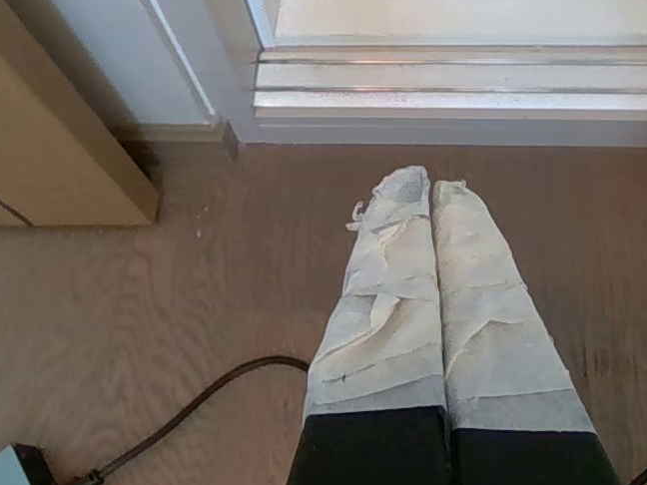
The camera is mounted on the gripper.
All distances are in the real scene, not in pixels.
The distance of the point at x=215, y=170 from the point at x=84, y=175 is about 199 mm.
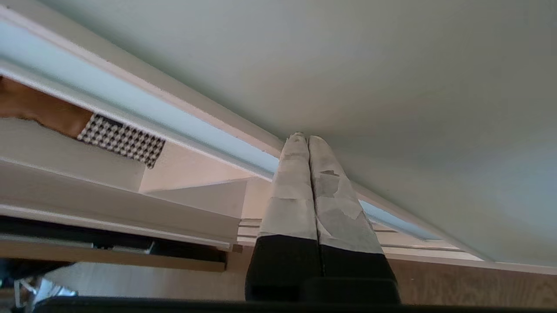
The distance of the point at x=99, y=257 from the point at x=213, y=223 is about 404 mm.
